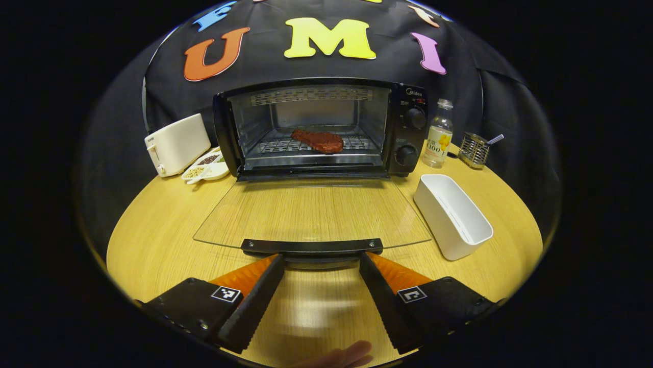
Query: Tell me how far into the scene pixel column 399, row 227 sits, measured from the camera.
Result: It's roughly 0.190 m from the lens.
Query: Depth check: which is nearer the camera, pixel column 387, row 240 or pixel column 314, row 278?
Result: Pixel column 314, row 278 sits closer.
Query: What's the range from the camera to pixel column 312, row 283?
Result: Maybe 0.135 m.
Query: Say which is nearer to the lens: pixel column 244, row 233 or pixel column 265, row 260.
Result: It looks like pixel column 265, row 260 is nearer.
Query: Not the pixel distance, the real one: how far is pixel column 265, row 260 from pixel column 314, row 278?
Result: 0.055 m or so.
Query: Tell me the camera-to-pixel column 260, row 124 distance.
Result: The depth is 0.315 m.
